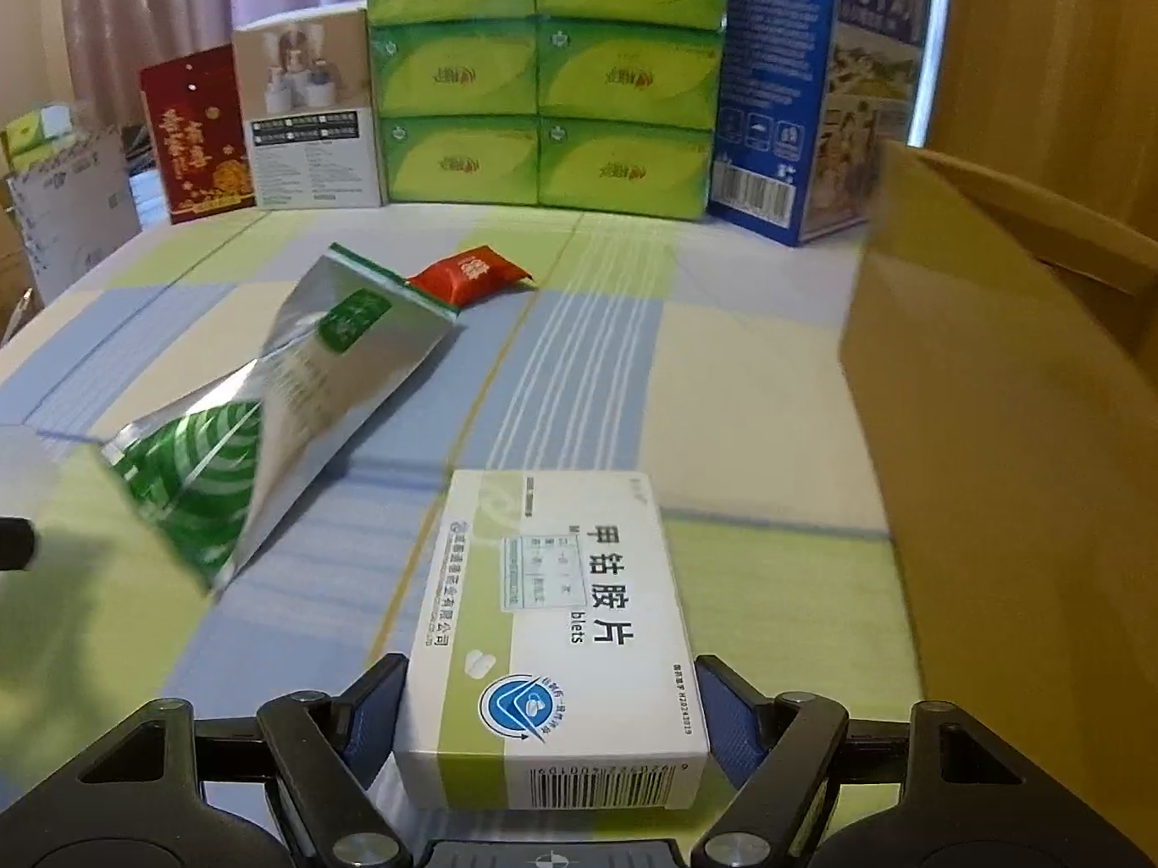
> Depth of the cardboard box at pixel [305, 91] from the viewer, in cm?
Approximately 41.1 cm.
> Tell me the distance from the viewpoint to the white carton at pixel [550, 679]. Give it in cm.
Approximately 12.7 cm.
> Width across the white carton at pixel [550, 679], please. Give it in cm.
Approximately 5.9 cm.
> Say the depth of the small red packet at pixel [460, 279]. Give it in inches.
Approximately 13.7 in.
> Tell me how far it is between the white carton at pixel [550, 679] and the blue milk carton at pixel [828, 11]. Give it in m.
Approximately 0.455 m.
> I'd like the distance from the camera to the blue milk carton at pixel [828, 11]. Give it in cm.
Approximately 29.8 cm.
